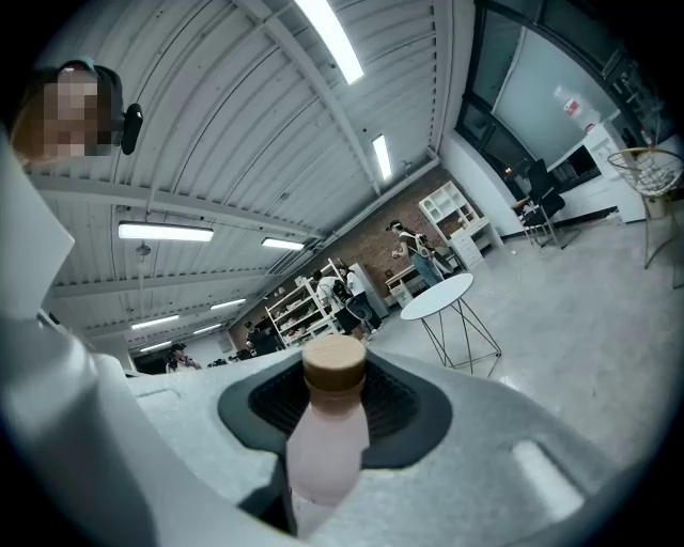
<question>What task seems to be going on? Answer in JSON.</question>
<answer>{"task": "grasping or holding a bottle with a gripper"}</answer>
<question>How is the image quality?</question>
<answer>Strong fisheye distortion, dark corners, slightly soft</answer>
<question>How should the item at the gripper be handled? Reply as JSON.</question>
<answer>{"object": "pink bottle", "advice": "grip the body gently and keep it upright"}</answer>
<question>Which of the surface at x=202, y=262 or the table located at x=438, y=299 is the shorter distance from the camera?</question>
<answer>table located at x=438, y=299</answer>
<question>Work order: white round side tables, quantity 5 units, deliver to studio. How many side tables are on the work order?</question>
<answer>The work order lists 5 units.</answer>
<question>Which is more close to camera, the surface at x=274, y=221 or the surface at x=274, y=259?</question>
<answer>surface at x=274, y=221</answer>
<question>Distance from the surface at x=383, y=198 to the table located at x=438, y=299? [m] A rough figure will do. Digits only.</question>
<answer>3.7</answer>
